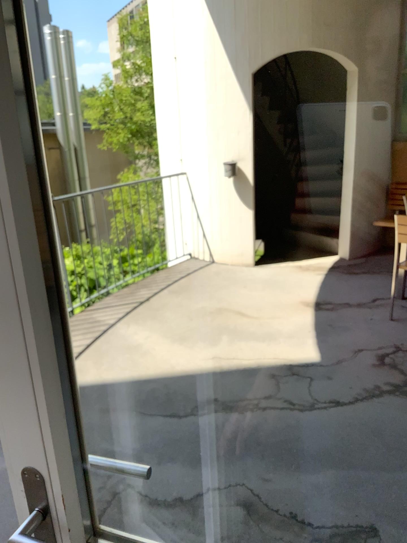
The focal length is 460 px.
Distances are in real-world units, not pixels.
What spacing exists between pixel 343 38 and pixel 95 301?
1170 mm

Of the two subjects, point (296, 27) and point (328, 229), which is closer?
point (328, 229)

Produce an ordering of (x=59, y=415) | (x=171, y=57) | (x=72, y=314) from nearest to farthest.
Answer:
(x=59, y=415)
(x=171, y=57)
(x=72, y=314)

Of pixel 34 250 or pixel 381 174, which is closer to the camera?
pixel 34 250

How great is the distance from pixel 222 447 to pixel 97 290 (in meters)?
1.11

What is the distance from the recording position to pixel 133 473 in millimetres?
1511

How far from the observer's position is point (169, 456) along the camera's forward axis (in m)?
2.11

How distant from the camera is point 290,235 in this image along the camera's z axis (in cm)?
121

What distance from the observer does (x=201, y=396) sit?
1.73m

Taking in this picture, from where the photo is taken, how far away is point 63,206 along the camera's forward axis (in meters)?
1.40

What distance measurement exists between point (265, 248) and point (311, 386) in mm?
1204

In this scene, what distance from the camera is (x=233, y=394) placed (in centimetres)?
202

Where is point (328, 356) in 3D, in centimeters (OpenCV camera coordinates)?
(31, 22, 111)

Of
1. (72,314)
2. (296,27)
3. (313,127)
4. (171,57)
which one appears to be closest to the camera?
(313,127)

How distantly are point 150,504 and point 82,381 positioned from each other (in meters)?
0.83

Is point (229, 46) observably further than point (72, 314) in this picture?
Yes

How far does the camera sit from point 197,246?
1.13m

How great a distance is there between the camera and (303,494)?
1.35 m

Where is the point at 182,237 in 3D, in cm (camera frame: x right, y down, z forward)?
(-5, -7, 109)

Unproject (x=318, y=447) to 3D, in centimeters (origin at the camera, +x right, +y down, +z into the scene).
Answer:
(34, 53, 134)

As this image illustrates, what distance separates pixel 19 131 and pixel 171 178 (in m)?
0.46

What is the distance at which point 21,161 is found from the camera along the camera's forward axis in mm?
592

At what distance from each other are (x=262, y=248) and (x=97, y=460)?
4.13ft
